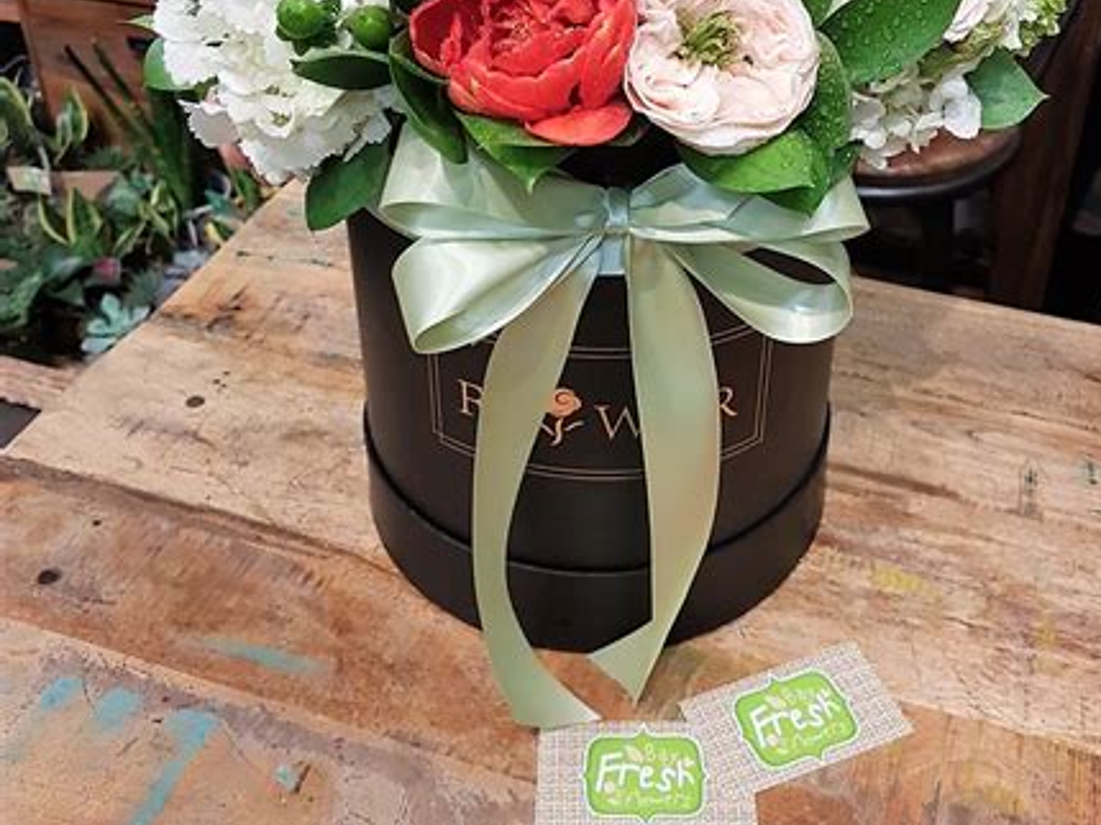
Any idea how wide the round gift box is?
213 mm
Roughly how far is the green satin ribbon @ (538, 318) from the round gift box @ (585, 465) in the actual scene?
90 mm
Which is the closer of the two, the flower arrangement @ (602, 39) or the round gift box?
the flower arrangement
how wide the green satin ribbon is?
178 mm
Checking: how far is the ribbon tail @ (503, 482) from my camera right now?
908 mm
